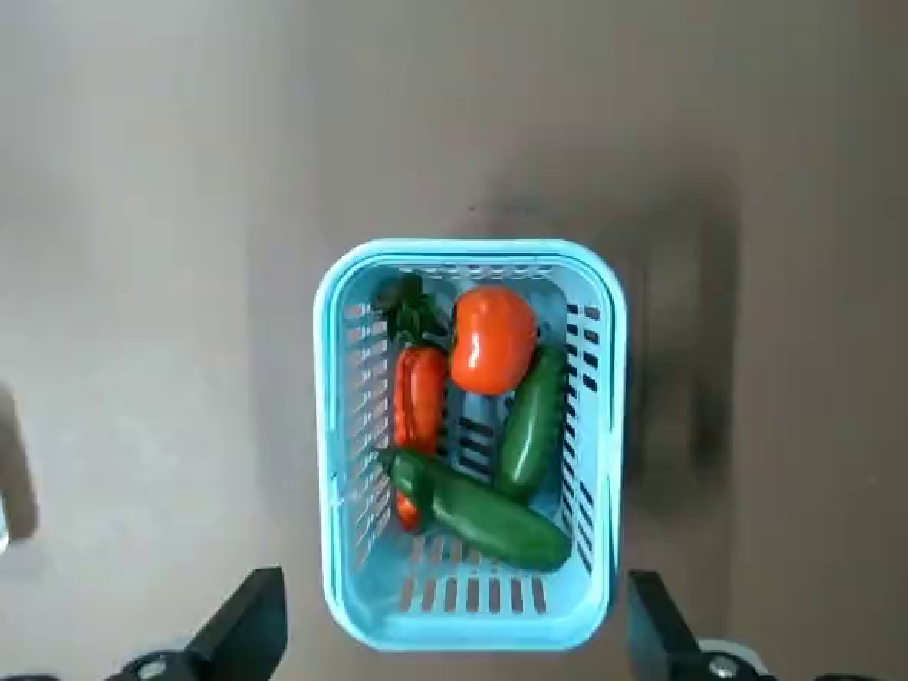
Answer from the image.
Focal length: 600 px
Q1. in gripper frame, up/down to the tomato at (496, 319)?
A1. Up 6 centimetres

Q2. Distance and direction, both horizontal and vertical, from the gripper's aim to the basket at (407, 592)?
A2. Left 6 centimetres, down 15 centimetres

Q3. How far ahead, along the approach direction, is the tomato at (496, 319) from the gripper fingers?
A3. 31 centimetres

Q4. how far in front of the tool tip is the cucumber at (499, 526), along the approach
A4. 31 centimetres

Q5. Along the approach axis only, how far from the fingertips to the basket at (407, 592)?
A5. 28 centimetres

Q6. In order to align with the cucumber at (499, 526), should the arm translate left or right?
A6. Right

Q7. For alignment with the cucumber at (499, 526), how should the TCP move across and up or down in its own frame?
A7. Right 1 centimetre, down 11 centimetres

